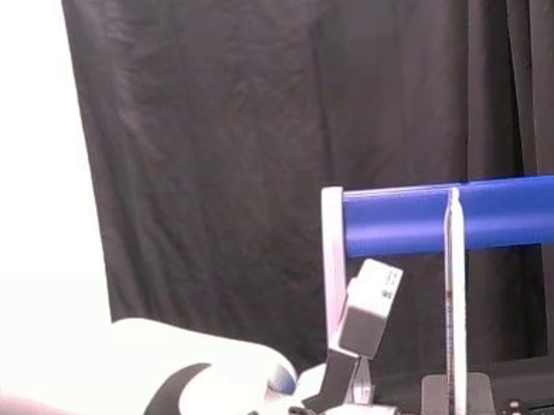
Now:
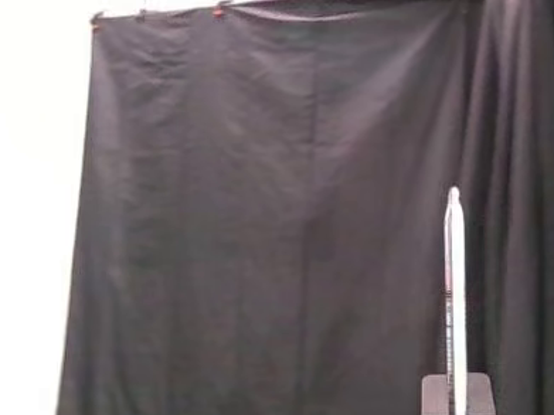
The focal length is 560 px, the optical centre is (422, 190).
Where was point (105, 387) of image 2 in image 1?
[144, 228]
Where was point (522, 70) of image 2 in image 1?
out of view
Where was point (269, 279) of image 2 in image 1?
[283, 94]
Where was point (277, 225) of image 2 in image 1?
[280, 36]
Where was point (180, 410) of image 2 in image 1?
[221, 237]
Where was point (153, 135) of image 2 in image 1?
out of view
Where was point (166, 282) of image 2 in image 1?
[179, 116]
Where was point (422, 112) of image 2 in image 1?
out of view
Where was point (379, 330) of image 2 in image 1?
[404, 126]
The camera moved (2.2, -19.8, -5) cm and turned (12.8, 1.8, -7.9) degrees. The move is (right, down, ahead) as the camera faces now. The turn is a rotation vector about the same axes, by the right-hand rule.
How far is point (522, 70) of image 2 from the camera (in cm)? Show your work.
In image 1: out of view, so can't triangulate
Estimated depth ≈ 109.9 cm
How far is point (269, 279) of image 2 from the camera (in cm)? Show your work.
In image 1: (283, 94)
Lens distortion: small
Without the rotation = (283, 94) rotated by (-12.8, -1.8, 7.9) degrees = (273, 200)
Disparity in y = 200 − 279 = -79 px
Pixels from centre = 200 − 190 = 10 px
Depth = (focal length × move down − pixels from centre × move ahead) / disparity = (560 × (-19.8) − 10 × (-5)) / (-79) = (-11088 − (-50)) / (-79) = -11038 / (-79) = 139.7 cm
